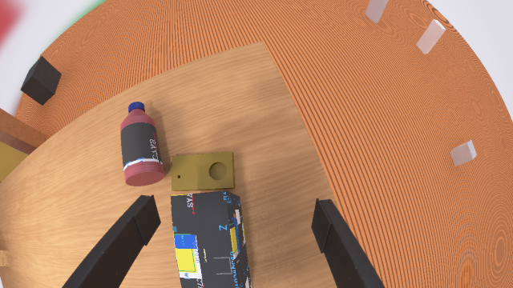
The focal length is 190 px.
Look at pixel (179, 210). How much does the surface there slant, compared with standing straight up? 90 degrees
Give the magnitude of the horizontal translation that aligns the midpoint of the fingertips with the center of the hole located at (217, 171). 72 mm
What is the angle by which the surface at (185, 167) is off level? 0 degrees
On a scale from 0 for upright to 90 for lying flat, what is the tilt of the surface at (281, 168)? 90 degrees
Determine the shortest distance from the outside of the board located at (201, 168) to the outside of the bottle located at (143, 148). 10 mm
